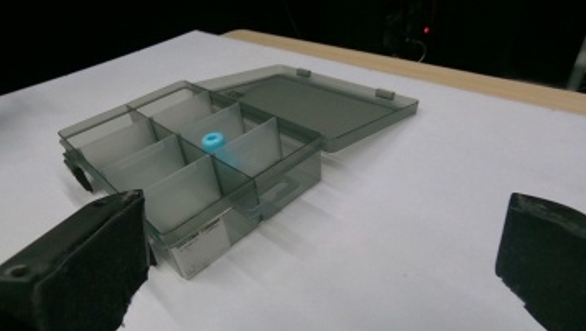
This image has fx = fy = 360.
How far is the box at (186,175) from me, looking through this camera in centimeters?
24.3cm.

Please compute the straight-line distance between the spot at pixel (265,60) and the spot at pixel (501,137). Measure in centimeters.
33.6cm.

Is distance camera to the spot at pixel (509,53) smaller than 300cm? (Y/N)
Y.

Let me check the distance from the box at (186,175) to the spot at pixel (201,48). Measure in centimeters.
42.5cm.

